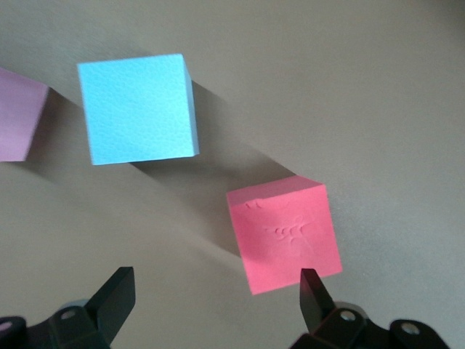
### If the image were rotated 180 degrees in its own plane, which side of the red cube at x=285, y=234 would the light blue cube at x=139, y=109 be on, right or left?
Right

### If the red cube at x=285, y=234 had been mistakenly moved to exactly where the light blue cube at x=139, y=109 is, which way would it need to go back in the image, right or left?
Right

